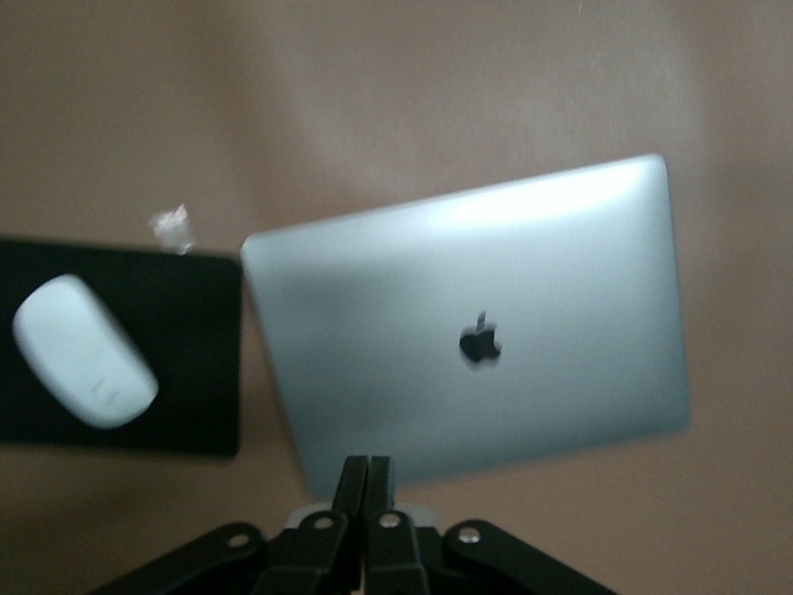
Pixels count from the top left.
Quick question, how long is the silver-grey laptop at (486, 327)? Reply in plain English.
Answer:
At its longest, the silver-grey laptop at (486, 327) measures roughly 11.9 in.
Check whether the width of the silver-grey laptop at (486, 327) is under 5 in. (Y/N)
Answer:
N
Could you estimate how far the silver-grey laptop at (486, 327) is from the camera? Reply in plain English.
Answer:
The distance between the lens and the silver-grey laptop at (486, 327) is 13.9 in.
